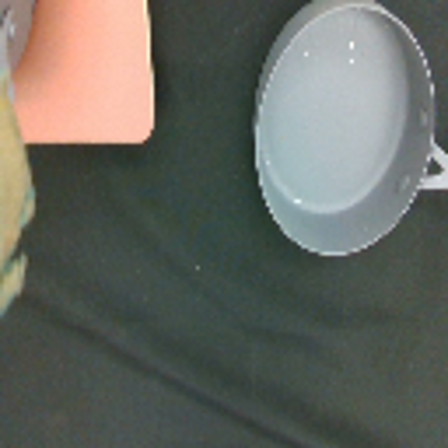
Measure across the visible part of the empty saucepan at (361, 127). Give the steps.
Real size ~ 11.6 cm
Endpoints: (257, 127), (432, 127)
Size in pixels = 432 - 257 = 175 px
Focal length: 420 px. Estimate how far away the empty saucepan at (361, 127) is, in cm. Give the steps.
Distance = focal length * real size / size in pixels = 420 * 11.6 / 175 = 27.8 cm
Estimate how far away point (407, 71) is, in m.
0.287
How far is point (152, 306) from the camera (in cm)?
34.9
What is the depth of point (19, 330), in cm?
35.4
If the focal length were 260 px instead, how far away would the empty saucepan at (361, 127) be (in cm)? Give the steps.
Distance = focal length * real size / size in pixels = 260 * 11.6 / 175 = 17.2 cm
